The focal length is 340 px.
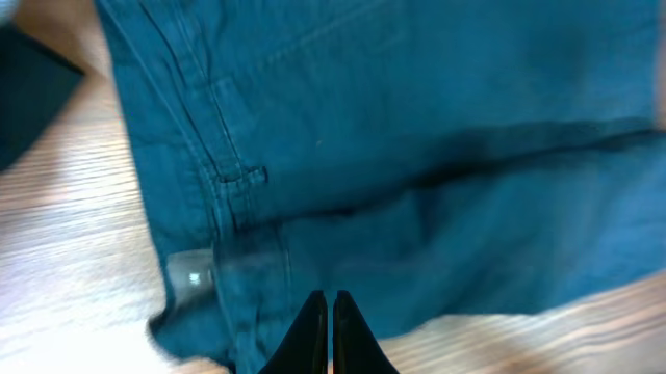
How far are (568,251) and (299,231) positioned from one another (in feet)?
0.890

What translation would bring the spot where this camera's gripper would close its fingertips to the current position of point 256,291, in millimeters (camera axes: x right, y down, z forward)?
(-52, 38, 140)

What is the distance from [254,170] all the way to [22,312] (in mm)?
164

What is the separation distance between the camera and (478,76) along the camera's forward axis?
278 mm

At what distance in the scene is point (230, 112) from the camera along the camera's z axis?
0.219 metres

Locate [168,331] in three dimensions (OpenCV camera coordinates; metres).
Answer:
(-0.112, 0.097, 0.227)

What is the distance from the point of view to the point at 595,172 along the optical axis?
1.036ft

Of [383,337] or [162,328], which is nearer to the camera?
[162,328]

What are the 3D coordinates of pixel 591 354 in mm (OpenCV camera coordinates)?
(305, 197, 395)

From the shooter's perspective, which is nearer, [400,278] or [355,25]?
[355,25]

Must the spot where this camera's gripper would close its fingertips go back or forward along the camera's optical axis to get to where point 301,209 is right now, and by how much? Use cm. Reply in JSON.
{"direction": "forward", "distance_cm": 15.3}

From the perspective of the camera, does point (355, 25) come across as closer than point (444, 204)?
Yes

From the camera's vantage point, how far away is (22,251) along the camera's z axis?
19.9 cm

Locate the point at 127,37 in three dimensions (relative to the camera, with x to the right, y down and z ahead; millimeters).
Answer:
(-121, -88, 196)

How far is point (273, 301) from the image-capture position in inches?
9.40

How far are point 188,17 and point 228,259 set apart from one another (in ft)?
0.510

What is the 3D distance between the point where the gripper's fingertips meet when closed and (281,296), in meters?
0.155

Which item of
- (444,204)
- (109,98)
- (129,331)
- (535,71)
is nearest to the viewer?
(109,98)

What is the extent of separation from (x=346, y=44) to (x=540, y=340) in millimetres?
364

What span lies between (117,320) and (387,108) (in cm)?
23.9

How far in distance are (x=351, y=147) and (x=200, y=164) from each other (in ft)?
0.348

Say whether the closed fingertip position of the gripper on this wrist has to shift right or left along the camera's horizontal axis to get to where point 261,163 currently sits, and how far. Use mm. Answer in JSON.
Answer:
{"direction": "left", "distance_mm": 48}

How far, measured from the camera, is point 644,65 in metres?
0.339

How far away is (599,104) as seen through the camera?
32.9 cm

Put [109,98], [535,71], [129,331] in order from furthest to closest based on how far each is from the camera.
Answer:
[535,71] → [129,331] → [109,98]

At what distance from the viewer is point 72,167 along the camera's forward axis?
0.200 meters

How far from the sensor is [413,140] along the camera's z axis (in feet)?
0.880
